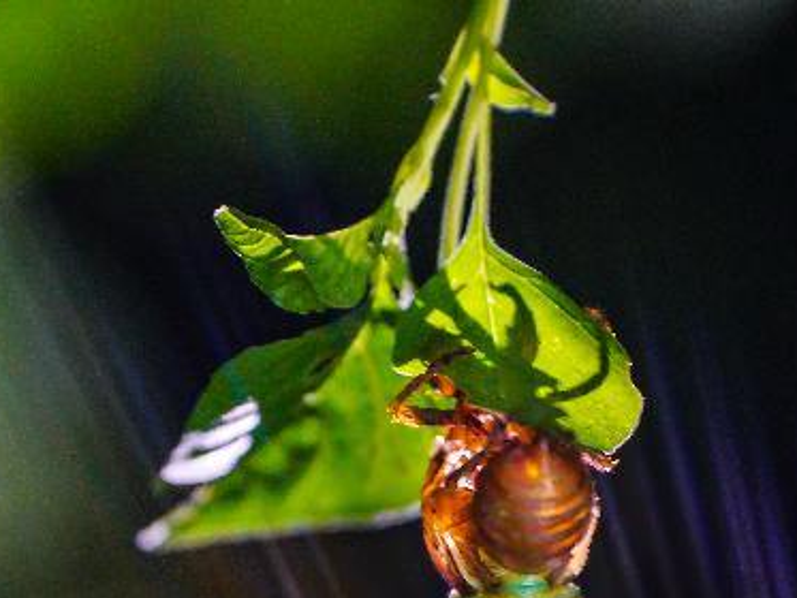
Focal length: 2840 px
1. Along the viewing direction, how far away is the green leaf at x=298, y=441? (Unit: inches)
~8.7 in
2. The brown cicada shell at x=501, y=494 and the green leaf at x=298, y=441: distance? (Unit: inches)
~0.7 in
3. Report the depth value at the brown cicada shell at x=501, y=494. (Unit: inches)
~8.8 in
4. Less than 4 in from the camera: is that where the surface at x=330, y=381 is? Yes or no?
No
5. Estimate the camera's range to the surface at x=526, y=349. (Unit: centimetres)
~21.4 cm
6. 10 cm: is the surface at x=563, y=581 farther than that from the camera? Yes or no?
Yes
